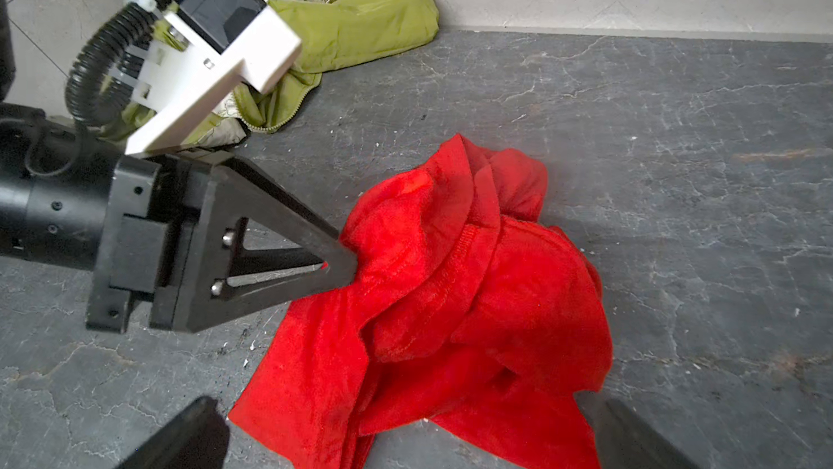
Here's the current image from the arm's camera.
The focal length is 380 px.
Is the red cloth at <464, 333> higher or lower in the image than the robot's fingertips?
Higher
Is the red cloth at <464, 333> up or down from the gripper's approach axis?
Down
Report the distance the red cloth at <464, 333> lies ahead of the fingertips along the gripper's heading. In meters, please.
0.089 meters
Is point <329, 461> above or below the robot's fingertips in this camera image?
Below
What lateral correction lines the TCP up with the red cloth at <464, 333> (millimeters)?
Right by 31 millimeters
